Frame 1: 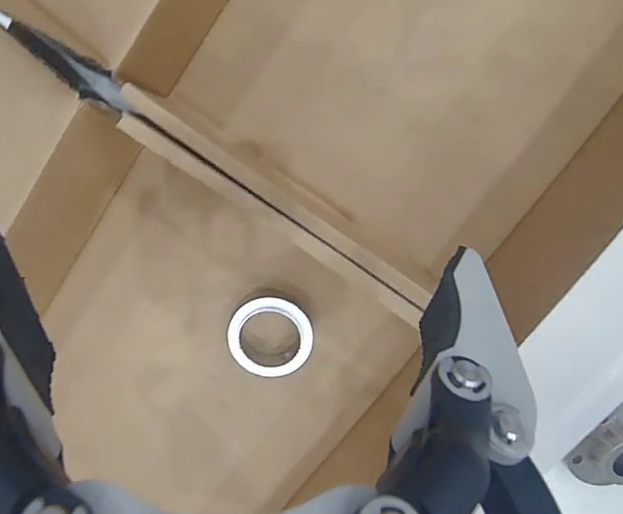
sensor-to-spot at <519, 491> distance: 8.5 cm
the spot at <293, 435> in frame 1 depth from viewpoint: 29.6 cm
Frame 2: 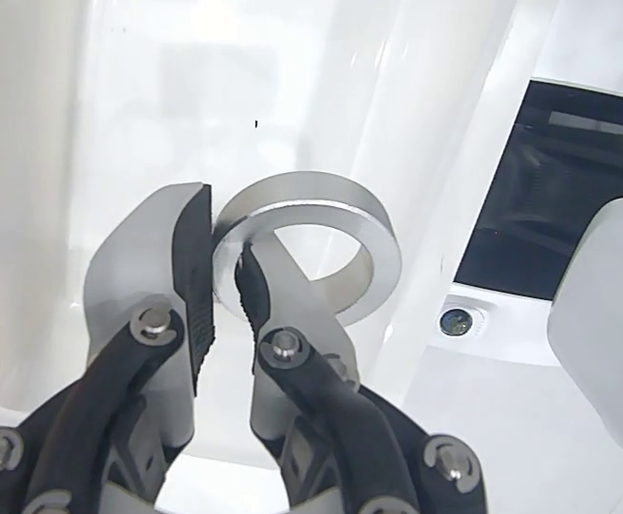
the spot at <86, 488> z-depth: 6.1 cm
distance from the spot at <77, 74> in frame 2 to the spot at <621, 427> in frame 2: 41.8 cm
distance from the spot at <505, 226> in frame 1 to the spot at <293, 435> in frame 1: 17.7 cm
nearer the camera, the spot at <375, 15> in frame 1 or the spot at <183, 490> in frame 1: the spot at <375, 15> in frame 1
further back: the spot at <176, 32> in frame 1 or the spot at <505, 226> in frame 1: the spot at <505, 226> in frame 1
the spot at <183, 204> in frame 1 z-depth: 25.6 cm
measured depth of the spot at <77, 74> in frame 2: 23.6 cm
